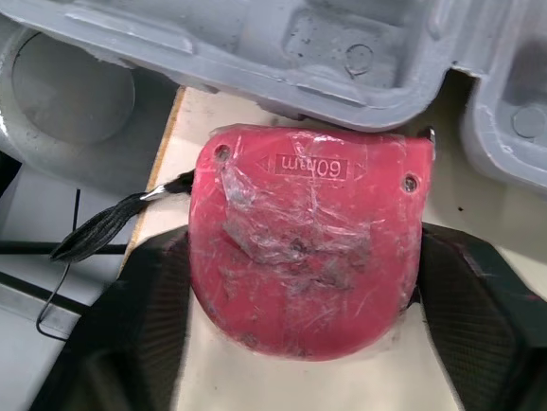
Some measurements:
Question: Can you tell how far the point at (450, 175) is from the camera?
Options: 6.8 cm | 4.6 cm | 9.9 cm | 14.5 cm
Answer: 9.9 cm

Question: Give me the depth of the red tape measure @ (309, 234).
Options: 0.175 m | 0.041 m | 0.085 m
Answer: 0.085 m

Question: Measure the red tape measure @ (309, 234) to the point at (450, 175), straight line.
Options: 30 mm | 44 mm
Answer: 44 mm

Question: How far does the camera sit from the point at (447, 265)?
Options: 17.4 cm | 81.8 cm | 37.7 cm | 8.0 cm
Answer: 8.0 cm

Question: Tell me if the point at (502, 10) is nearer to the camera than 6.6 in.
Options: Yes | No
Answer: Yes

